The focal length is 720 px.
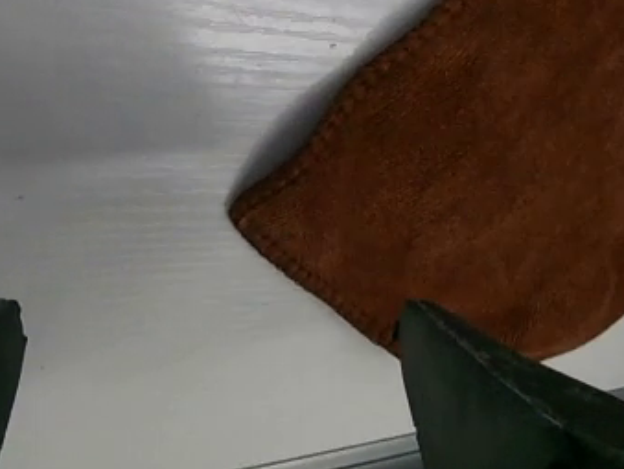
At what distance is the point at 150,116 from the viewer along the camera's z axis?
0.532 ft

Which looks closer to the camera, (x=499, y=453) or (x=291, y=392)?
(x=499, y=453)

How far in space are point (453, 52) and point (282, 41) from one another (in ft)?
0.16

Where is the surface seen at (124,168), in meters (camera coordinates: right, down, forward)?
(-0.044, -0.016, 0.166)

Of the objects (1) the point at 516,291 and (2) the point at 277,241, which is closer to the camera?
(2) the point at 277,241

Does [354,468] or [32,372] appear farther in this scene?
[354,468]

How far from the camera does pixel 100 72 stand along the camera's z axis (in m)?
0.15

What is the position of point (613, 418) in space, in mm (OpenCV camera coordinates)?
(35, 22, 88)

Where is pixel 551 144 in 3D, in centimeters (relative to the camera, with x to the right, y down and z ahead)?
(7.1, -2.7, 22.2)

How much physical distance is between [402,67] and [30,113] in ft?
0.30

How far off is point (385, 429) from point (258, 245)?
11.7 cm

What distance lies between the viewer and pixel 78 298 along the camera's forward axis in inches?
7.05

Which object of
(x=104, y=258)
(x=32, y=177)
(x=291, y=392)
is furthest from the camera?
(x=291, y=392)

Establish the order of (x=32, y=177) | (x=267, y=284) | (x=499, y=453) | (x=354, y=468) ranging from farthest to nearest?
1. (x=354, y=468)
2. (x=267, y=284)
3. (x=32, y=177)
4. (x=499, y=453)

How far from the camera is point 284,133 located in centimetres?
18.2

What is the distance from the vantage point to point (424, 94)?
19.2 cm

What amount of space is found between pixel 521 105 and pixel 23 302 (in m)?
0.14

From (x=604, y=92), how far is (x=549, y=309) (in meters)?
0.08

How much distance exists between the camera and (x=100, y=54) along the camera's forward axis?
0.489 ft

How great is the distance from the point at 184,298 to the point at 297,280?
33 millimetres

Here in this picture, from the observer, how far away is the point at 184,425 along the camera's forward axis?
0.22m

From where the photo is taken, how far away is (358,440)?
272mm

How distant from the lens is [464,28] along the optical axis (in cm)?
18.8
